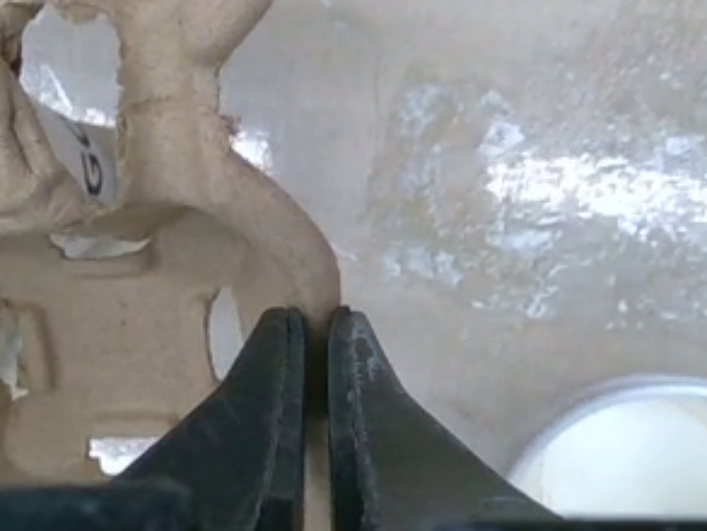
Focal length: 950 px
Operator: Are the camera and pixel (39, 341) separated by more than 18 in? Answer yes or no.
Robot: no
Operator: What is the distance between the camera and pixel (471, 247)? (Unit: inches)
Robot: approx. 14 in
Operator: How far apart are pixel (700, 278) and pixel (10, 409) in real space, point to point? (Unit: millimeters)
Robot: approx. 240 mm
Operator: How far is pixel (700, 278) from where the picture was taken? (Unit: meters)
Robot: approx. 0.33 m
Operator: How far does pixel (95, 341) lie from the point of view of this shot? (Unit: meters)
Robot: approx. 0.18 m
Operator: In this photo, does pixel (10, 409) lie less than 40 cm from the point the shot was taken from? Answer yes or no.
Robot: yes
